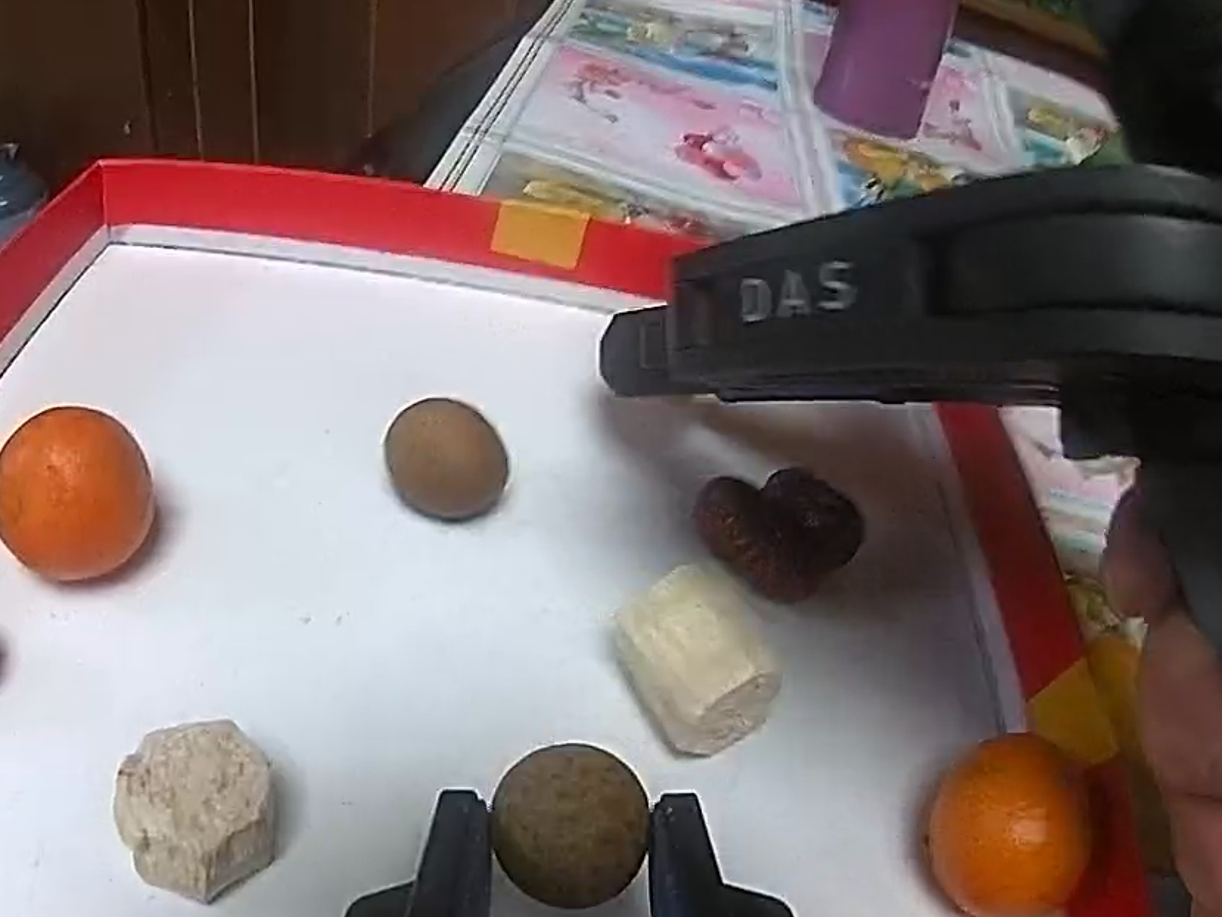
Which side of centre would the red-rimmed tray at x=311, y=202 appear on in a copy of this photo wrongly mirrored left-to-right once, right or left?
Right
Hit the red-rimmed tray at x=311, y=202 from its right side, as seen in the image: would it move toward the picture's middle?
No
